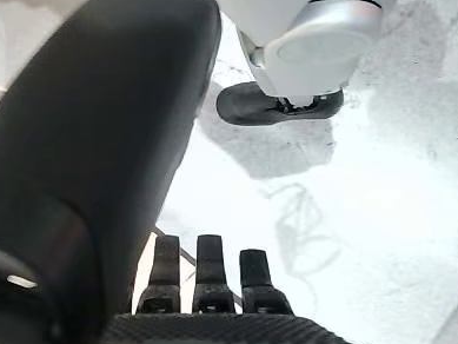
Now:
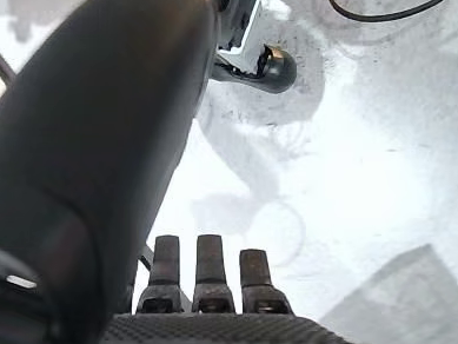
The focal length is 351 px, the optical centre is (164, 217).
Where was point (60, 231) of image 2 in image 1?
on the gripper
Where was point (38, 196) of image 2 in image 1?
on the gripper
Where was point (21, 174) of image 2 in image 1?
on the gripper
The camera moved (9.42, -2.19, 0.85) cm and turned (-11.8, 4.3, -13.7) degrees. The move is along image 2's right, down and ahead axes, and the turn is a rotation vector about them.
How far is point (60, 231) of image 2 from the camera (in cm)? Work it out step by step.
Match in image 1: it moves with the camera, so can't triangulate
Depth by eye: about 4.8 cm
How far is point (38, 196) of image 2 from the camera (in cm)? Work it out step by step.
Match in image 1: it moves with the camera, so can't triangulate
Depth by eye: about 4.9 cm
